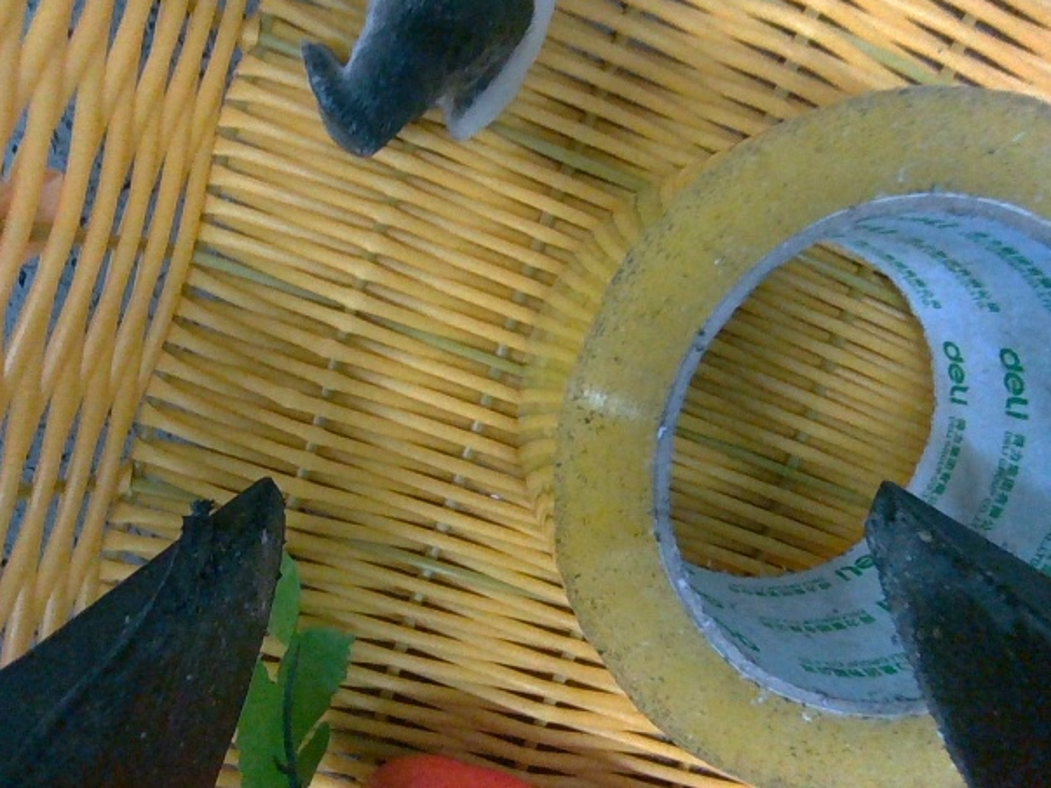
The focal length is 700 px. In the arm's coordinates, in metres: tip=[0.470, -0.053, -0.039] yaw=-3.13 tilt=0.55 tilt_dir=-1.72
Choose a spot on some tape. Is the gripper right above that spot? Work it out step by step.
Tape: pixel (645, 475)
Spot straight below the gripper: (574, 506)
Offset right in the picture: about 0.008 m
Offset up in the picture: about 0.005 m
Picture right, in the arm's axes = (cos(yaw), sin(yaw)) = (cos(-3.13), sin(-3.13)) = (-1.000, -0.012)
Picture up, in the arm's axes = (-sin(yaw), cos(yaw)) = (0.012, -1.000)
Move = offset right * picture right + offset up * picture up = 0.008 * (-1.000, -0.012) + 0.005 * (0.012, -1.000) = (-0.008, -0.005) m
New position = tip + move = (0.470, -0.053) + (-0.008, -0.005) = (0.462, -0.058) m
Length of the move = sqrt((-0.008)^2 + (-0.005)^2) = 0.009 m
Lined up (within 0.02 m)? 0.009 < 0.02, so yes
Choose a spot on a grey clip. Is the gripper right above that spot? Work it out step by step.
Grey clip: pixel (429, 30)
Spot straight below the gripper: (574, 506)
Offset right in the picture: about -0.023 m
Offset up in the picture: about 0.065 m
Picture right, in the arm's axes = (cos(yaw), sin(yaw)) = (cos(-3.13), sin(-3.13)) = (-1.000, -0.012)
Picture up, in the arm's axes = (-sin(yaw), cos(yaw)) = (0.012, -1.000)
Move = offset right * picture right + offset up * picture up = -0.023 * (-1.000, -0.012) + 0.065 * (0.012, -1.000) = (0.024, -0.065) m
New position = tip + move = (0.470, -0.053) + (0.024, -0.065) = (0.494, -0.118) m
Length of the move = sqrt(0.024^2 + (-0.065)^2) = 0.069 m
Lined up (within 0.02 m)? 0.069 >= 0.02, so no
